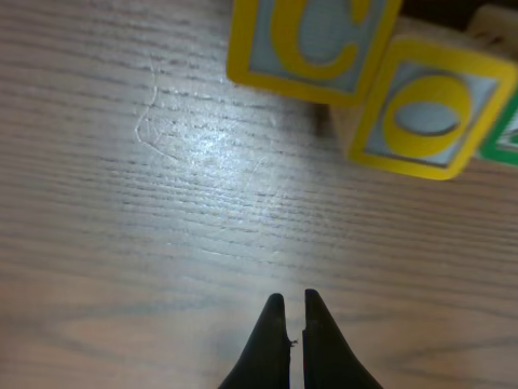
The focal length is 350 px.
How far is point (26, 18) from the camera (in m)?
0.09
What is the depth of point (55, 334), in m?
0.18
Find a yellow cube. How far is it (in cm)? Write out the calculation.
Location: (308, 43)
Edges: (229, 52), (382, 52)
Size in pixels = 382 - 229 = 153 px
Actual size ≈ 3.0 cm
Depth = focal length · actual size / size in pixels = 350 · 3.0 / 153 = 6.9 cm
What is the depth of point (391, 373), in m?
0.21
